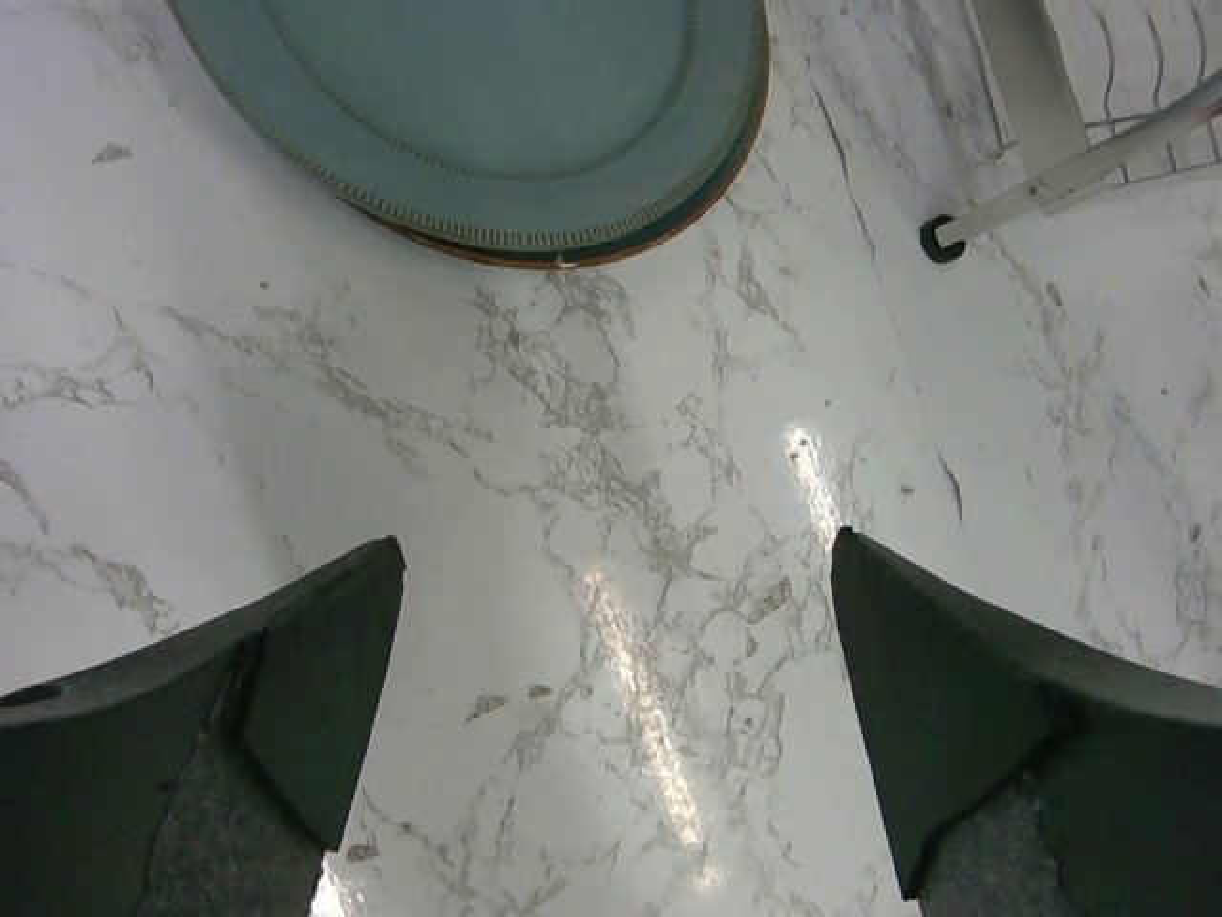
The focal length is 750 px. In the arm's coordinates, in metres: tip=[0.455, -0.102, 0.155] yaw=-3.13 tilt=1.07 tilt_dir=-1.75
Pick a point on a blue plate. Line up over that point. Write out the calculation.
Blue plate: pixel (493, 125)
Spot straight below the gripper: (494, 568)
Error right in the picture ≈ -0.010 m
Error up in the picture ≈ 0.160 m
Picture right, in the arm's axes = (cos(yaw), sin(yaw)) = (cos(-3.13), sin(-3.13)) = (-1.000, -0.012)
Picture up, in the arm's axes = (-sin(yaw), cos(yaw)) = (0.012, -1.000)
Move = error right × picture right + error up × picture up = -0.010 × (-1.000, -0.012) + 0.160 × (0.012, -1.000) = (0.012, -0.160) m
Target = tip + move = (0.455, -0.102) + (0.012, -0.160) = (0.467, -0.262) m
Distance to move = √(0.012² + (-0.160)²) = 0.160 m
Lined up already (within 0.02 m)? 0.160 ≥ 0.02, so no
